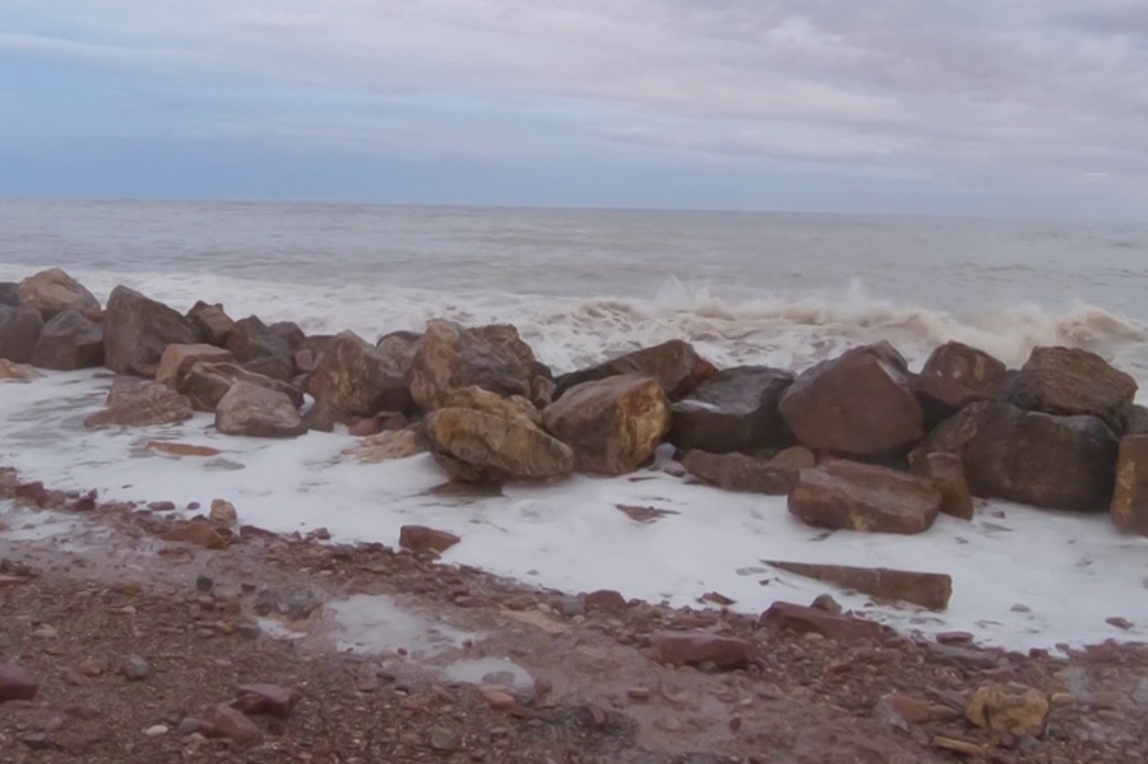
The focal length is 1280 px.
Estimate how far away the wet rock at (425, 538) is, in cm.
535.5
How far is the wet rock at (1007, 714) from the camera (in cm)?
379.9
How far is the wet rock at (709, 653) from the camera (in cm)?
411.7
